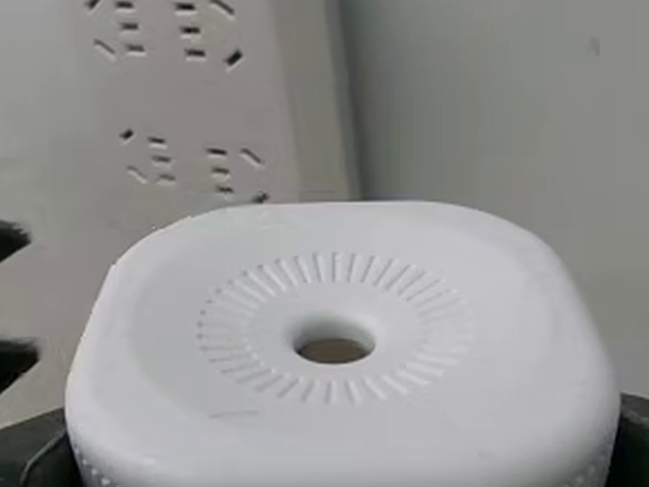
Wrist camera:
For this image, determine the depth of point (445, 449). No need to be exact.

7 cm

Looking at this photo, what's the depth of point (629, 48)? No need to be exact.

21 cm

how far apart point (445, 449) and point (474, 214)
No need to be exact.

5 cm

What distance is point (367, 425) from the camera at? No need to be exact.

8 cm

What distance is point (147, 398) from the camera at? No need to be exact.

8 cm

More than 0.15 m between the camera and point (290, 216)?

no

